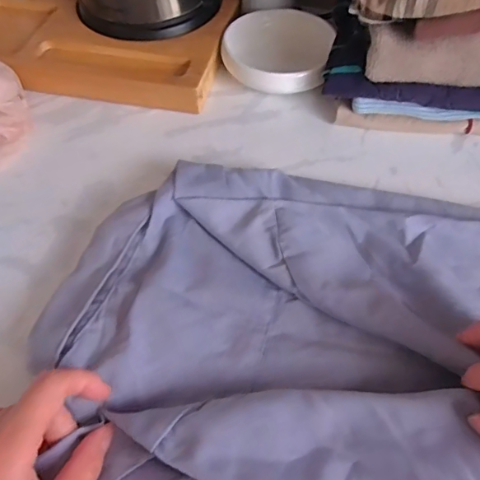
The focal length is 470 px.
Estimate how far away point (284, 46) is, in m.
0.464
